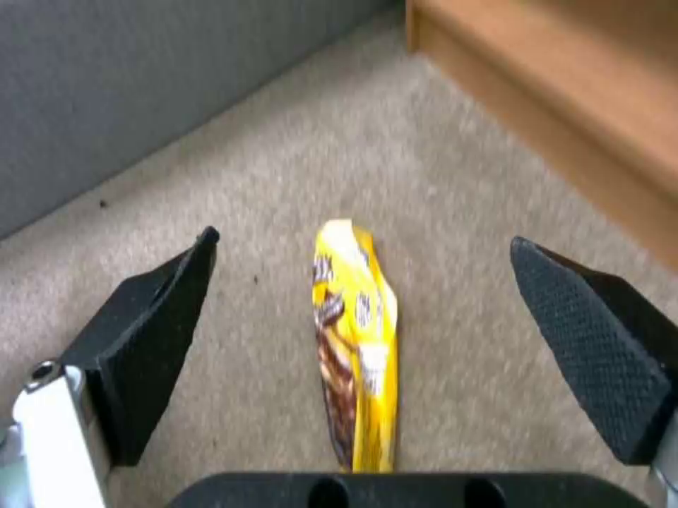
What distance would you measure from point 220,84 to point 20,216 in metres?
0.26

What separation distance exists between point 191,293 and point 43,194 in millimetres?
439

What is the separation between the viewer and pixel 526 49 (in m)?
0.33

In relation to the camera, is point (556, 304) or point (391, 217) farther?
point (391, 217)

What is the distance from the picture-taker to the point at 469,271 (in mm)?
289

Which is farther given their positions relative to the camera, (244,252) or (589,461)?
(244,252)

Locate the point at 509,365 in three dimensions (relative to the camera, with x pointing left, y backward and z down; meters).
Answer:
(-0.122, -0.248, 0.060)

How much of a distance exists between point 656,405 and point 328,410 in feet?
0.67

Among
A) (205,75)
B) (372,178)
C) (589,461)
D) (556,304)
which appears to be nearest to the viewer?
(556,304)

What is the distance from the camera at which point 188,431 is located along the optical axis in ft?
0.88

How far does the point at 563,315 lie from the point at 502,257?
0.21 m

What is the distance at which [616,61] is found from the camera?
301 mm

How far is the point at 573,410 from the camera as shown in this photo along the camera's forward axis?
0.23 metres

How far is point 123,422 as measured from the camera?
0.07m

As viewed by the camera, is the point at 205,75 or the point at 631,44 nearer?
the point at 631,44

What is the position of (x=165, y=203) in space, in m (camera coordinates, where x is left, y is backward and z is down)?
(0.201, -0.397, -0.045)

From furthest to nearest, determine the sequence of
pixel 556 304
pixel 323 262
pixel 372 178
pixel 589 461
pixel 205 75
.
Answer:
pixel 205 75
pixel 372 178
pixel 323 262
pixel 589 461
pixel 556 304

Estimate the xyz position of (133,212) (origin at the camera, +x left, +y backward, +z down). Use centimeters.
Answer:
(24.0, -39.9, -3.8)

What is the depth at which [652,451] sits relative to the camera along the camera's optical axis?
7.1 centimetres

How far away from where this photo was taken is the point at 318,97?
43.8 cm

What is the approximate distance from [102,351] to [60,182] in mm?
447

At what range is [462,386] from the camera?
246mm

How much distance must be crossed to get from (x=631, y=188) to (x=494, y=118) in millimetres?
143
